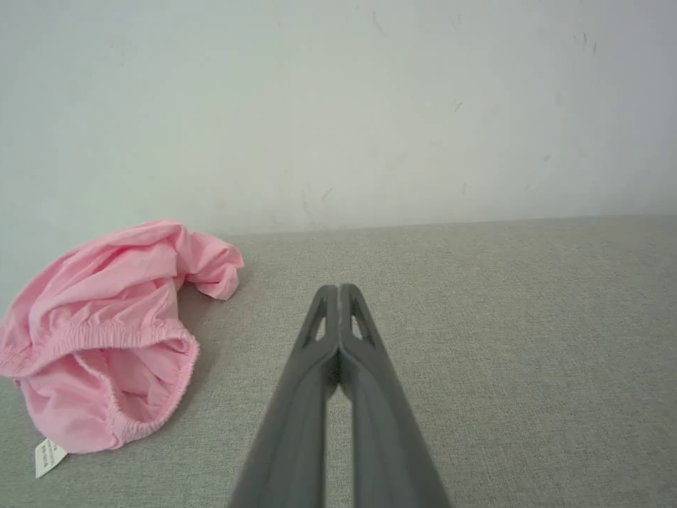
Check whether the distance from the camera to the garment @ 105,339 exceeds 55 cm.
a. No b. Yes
a
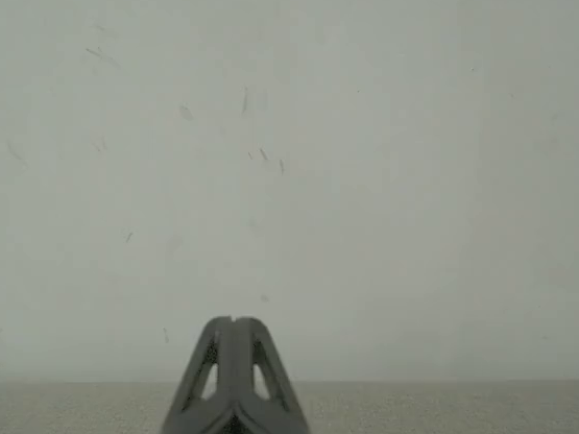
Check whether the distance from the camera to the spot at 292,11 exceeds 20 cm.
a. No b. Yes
b
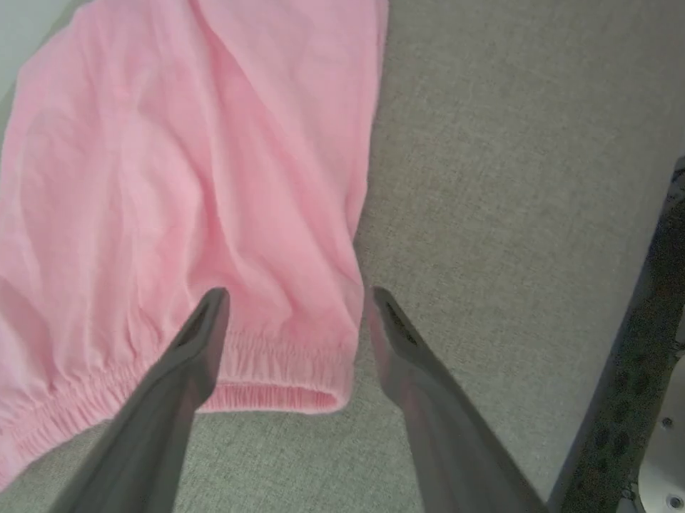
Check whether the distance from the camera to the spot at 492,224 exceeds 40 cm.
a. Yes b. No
b
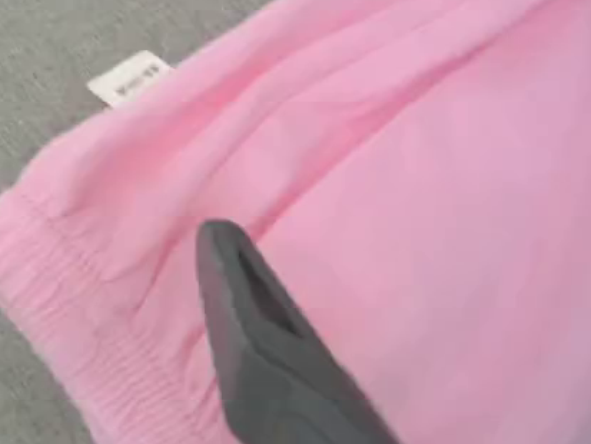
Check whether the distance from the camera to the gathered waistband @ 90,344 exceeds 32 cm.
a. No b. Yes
a
